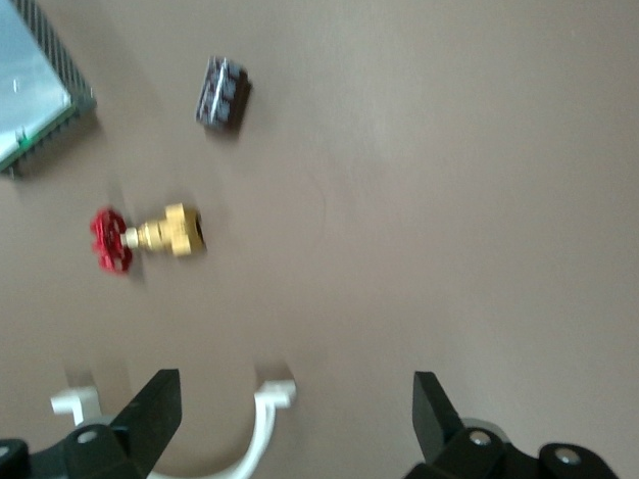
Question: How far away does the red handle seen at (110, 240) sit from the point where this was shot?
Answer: 29.6 cm.

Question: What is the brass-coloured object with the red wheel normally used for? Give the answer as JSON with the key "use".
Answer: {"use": "controlling the flow of a liquid or gas through a pipe"}

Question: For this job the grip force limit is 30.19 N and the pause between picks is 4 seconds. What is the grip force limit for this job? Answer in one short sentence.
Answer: The grip force limit is 30.19 N.

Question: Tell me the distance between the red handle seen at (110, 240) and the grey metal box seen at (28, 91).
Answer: 12.9 cm.

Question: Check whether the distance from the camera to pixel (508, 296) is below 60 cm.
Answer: Yes.

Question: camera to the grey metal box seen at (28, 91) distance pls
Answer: 29.8 cm.

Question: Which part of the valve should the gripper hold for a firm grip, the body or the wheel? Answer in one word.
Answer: Body

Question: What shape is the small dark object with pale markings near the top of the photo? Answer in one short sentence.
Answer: It is shaped like a short cylinder.

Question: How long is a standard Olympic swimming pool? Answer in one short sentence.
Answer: A standard Olympic swimming pool is 50 metres long.

